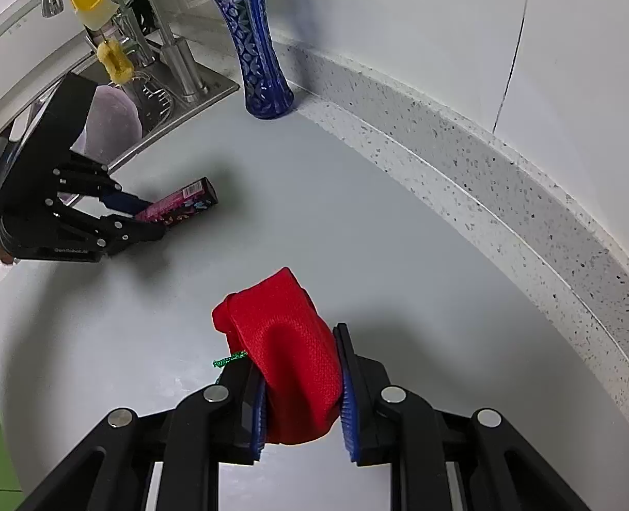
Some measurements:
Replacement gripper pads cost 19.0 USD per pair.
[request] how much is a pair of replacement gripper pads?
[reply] 19.0 USD
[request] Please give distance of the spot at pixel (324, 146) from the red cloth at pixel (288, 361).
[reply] 25.4 cm
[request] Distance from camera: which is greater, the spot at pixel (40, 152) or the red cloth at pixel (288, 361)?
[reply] the spot at pixel (40, 152)
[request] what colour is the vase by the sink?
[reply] The vase is deep blue.
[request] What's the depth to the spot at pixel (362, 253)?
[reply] 23.9 cm
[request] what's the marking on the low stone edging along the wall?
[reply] dark speckles
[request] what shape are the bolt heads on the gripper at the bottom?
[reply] round
